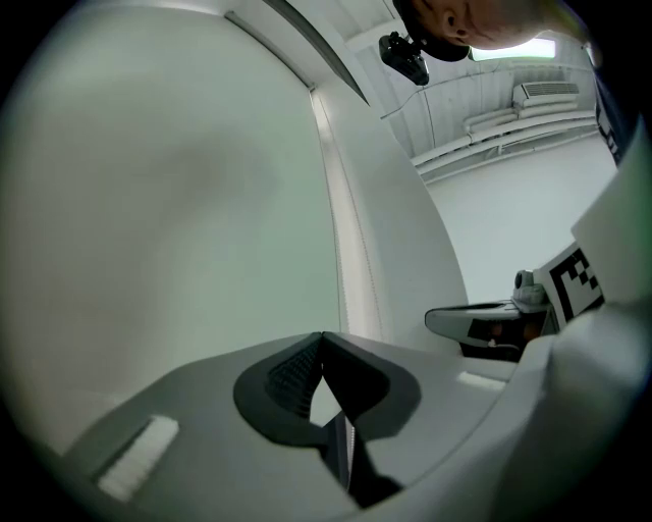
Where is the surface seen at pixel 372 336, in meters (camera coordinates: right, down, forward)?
(0.086, 0.139, 0.250)

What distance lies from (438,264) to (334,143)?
46.8 cm

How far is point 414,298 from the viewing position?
0.224m

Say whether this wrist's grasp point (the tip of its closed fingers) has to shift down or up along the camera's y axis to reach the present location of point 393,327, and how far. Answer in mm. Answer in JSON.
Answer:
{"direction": "down", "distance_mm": 62}

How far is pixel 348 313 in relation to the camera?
290 mm

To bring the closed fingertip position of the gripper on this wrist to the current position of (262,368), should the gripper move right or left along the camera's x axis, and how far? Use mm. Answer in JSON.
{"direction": "left", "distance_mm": 36}

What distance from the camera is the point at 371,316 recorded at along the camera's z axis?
0.261m

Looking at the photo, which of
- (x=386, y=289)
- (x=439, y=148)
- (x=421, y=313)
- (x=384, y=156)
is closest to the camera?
(x=421, y=313)

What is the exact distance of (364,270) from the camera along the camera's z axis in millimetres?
290

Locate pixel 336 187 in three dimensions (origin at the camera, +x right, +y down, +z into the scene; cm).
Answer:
(3.3, -19.0, 38.2)

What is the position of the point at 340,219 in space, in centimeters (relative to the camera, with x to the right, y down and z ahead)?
(3.9, -9.3, 35.3)

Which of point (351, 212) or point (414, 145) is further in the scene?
point (414, 145)

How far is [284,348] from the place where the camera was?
0.265 ft

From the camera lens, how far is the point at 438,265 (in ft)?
0.688

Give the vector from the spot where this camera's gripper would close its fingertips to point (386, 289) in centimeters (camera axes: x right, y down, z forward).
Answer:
(10.2, -0.1, 14.6)

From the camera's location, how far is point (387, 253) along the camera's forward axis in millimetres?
269

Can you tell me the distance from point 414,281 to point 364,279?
0.091 meters

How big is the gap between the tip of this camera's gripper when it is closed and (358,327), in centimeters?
18.6

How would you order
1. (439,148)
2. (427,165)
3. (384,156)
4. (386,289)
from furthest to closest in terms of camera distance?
1. (427,165)
2. (439,148)
3. (384,156)
4. (386,289)

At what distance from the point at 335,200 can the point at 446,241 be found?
26.6cm

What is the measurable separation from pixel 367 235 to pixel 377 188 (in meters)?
0.110

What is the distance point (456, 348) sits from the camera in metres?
0.165

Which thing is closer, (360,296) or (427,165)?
(360,296)

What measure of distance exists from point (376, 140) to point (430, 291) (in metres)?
0.381

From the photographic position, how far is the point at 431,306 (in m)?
0.205

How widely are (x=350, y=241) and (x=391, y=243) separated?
0.286ft

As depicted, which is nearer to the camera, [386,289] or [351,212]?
[386,289]
